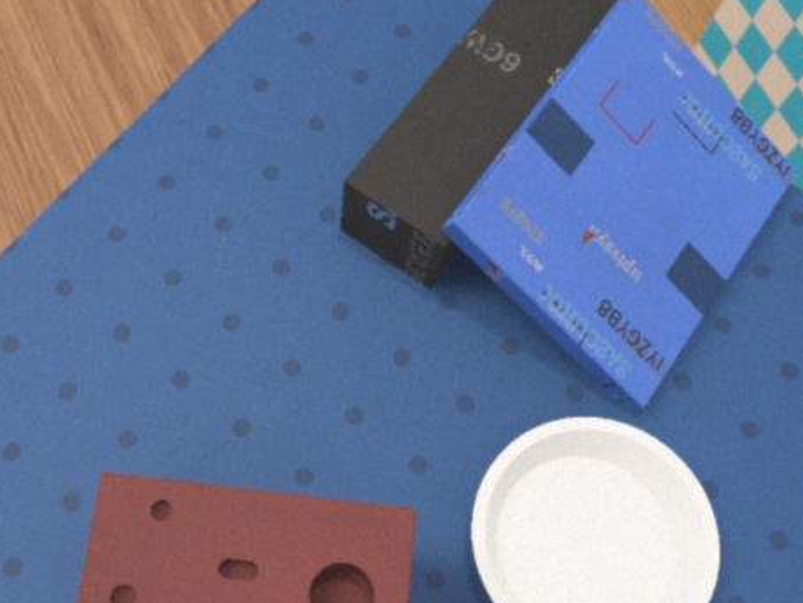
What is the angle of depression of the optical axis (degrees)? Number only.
66
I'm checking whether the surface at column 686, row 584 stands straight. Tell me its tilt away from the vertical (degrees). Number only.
26
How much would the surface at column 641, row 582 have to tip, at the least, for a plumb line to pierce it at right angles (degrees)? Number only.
0
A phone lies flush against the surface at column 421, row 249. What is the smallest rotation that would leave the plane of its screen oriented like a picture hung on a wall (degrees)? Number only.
0
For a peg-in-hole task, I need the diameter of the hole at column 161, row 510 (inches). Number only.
0.2
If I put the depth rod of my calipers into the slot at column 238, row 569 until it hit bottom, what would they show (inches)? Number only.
0.2
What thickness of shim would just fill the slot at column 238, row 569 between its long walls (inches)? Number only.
0.2
